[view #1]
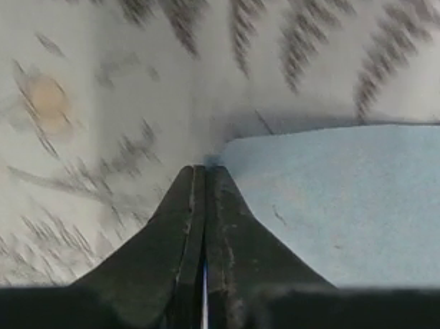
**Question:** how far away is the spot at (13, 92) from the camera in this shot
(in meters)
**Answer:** 0.157 m.

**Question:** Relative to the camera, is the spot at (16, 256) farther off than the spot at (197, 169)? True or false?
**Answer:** True.

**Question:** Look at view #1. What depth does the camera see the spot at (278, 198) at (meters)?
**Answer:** 0.162 m.

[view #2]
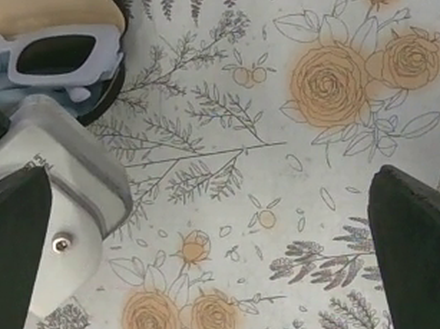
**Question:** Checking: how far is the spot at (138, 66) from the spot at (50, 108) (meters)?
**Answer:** 0.189 m.

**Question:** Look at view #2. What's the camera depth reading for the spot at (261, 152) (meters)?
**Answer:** 0.329 m.

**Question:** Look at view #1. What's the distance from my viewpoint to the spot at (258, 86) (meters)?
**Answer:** 0.149 m.

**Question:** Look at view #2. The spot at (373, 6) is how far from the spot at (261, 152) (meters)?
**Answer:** 0.094 m.

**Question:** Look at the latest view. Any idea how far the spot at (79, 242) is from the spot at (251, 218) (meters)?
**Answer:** 0.172 m.

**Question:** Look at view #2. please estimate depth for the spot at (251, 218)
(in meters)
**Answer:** 0.335 m.

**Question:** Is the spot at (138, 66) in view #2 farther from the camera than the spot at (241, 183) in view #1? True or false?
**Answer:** True.

